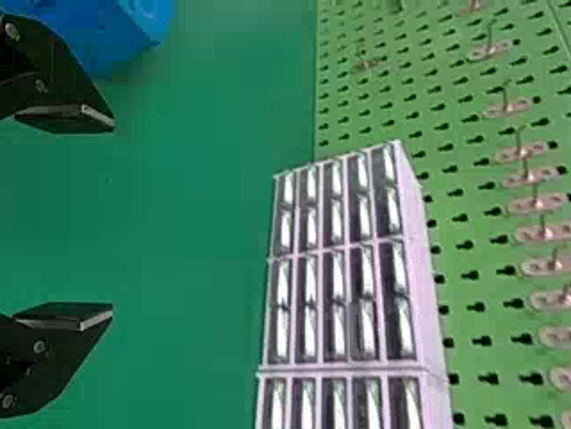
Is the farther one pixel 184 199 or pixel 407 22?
pixel 407 22

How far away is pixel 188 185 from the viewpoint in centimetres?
48.6

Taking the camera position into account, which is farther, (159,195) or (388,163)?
(388,163)

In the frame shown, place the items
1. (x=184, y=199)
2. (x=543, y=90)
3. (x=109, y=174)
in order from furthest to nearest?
(x=543, y=90) → (x=184, y=199) → (x=109, y=174)

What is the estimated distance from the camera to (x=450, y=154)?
701 millimetres

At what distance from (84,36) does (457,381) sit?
0.608m

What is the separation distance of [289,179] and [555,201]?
0.405 metres

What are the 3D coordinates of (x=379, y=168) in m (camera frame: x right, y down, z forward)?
(0.139, -0.068, 0.578)

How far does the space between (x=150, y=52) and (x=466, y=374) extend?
1.960 feet

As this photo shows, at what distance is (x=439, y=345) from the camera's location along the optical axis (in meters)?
0.546

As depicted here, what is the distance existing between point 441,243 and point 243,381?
14.95 inches

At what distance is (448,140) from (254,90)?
369mm

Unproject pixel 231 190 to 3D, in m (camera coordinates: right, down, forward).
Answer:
(-0.080, -0.035, 0.565)

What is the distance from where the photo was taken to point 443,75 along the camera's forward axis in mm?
790

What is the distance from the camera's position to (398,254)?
0.500 metres

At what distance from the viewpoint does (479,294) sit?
57.3cm

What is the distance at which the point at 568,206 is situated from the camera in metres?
0.567

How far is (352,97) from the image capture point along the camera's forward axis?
89.5 centimetres

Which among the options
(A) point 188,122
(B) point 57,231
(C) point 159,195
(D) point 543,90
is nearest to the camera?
(B) point 57,231

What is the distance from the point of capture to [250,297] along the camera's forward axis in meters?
0.552

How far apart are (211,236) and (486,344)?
41.8cm

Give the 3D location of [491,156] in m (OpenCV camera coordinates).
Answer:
(0.351, -0.099, 0.661)

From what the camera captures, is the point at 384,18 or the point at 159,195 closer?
the point at 159,195
